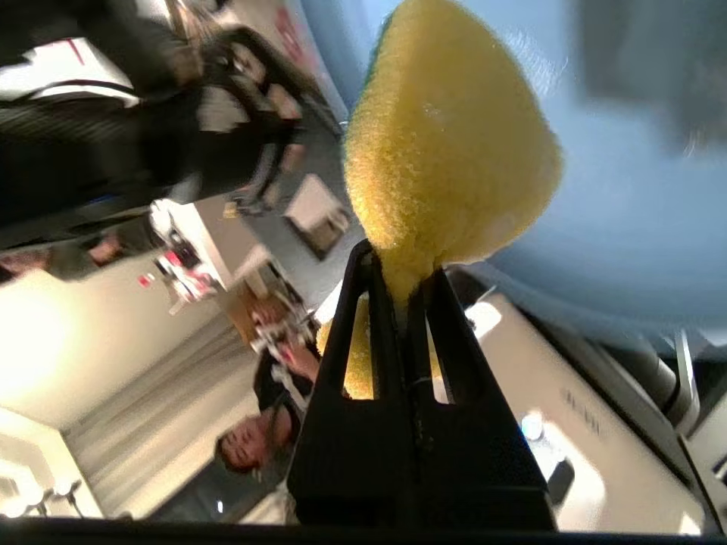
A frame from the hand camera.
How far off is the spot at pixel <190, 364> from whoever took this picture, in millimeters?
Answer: Maybe 4063 mm.
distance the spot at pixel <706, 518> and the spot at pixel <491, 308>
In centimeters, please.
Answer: roughly 17.5 cm
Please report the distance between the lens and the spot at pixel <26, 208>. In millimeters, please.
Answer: 271 mm or so.
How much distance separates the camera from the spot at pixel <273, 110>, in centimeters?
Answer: Roughly 37.3 cm.
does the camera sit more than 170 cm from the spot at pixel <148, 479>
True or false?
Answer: true
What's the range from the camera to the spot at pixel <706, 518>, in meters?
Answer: It's roughly 0.297 m from the lens.
